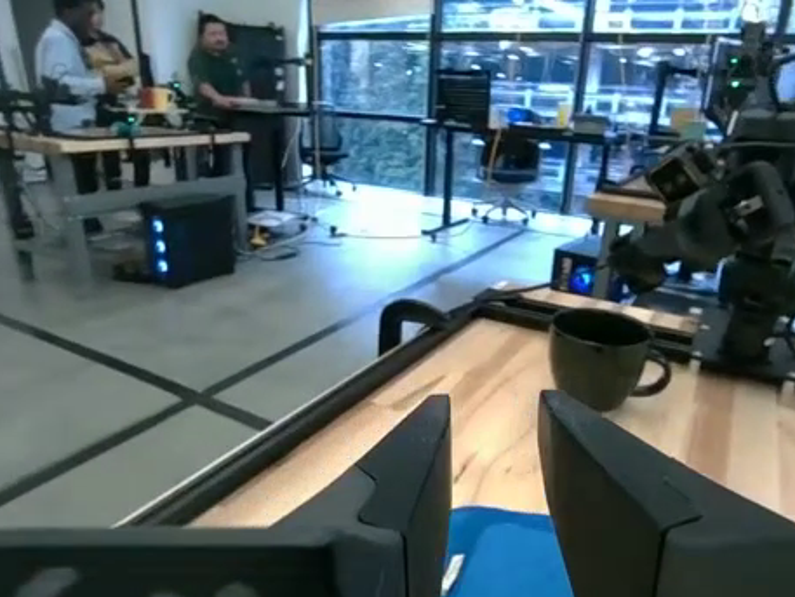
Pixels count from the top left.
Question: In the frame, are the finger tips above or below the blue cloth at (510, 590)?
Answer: above

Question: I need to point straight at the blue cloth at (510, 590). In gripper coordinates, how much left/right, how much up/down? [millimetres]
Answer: 35mm right, 241mm down

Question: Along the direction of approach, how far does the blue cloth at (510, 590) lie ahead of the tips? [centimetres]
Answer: 19.2cm

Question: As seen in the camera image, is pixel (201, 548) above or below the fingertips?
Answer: below

